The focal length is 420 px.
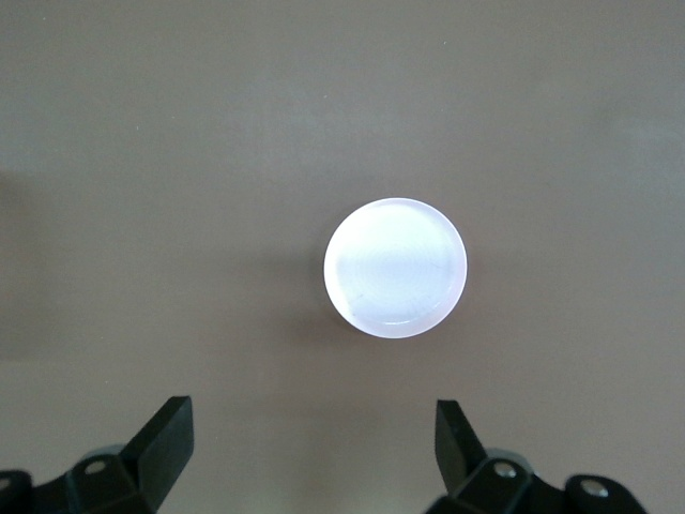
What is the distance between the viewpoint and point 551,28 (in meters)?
0.504

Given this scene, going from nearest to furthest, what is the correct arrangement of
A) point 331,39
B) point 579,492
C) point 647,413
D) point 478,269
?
point 579,492 → point 331,39 → point 478,269 → point 647,413

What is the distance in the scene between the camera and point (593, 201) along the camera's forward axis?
540mm

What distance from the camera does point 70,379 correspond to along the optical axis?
1.890ft

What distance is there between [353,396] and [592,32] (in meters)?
0.561

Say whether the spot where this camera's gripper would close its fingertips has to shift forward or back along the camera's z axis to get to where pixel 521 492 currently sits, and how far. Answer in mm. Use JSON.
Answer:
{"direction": "back", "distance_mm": 67}

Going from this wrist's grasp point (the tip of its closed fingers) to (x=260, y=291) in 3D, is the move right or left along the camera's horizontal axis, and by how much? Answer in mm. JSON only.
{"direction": "left", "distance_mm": 103}

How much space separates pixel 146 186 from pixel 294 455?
426 mm

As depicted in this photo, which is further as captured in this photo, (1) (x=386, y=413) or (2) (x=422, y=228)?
(1) (x=386, y=413)

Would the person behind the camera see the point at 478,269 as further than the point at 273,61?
Yes

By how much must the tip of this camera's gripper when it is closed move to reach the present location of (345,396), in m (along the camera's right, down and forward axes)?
(0.011, 0.135, 0.420)

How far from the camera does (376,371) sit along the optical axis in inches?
22.73

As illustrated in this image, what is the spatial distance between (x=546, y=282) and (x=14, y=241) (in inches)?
28.00

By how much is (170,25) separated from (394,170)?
327mm

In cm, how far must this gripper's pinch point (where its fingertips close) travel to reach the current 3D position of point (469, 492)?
7.8

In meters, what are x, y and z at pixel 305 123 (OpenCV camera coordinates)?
(-0.050, -0.170, 0.521)

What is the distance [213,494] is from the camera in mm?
608

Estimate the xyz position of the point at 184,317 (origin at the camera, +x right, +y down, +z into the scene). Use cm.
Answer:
(-21.9, 8.0, 56.2)

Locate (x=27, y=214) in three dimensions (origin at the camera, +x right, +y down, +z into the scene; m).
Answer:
(-0.416, -0.058, 0.537)

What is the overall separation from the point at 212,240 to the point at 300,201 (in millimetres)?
127

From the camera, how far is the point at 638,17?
1.648 feet

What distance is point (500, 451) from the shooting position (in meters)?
0.598

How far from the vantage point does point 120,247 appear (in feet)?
1.789

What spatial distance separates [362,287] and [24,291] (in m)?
0.456

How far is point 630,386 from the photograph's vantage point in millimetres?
583

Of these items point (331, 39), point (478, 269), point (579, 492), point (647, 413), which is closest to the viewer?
point (579, 492)

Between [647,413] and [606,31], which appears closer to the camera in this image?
[606,31]
